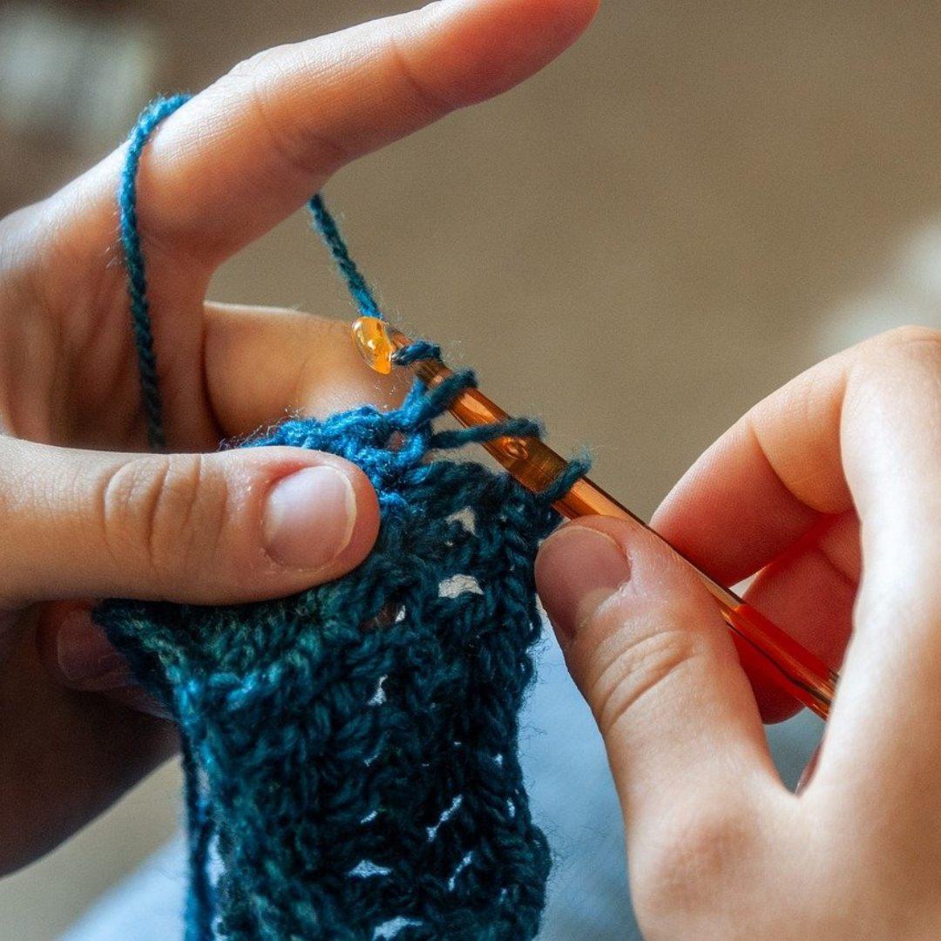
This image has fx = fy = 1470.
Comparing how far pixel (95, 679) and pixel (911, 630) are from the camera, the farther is pixel (95, 679).
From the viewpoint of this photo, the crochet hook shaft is 21.1 cm away.
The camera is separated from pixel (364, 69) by 22.3 cm.
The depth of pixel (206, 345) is 25.4 cm.
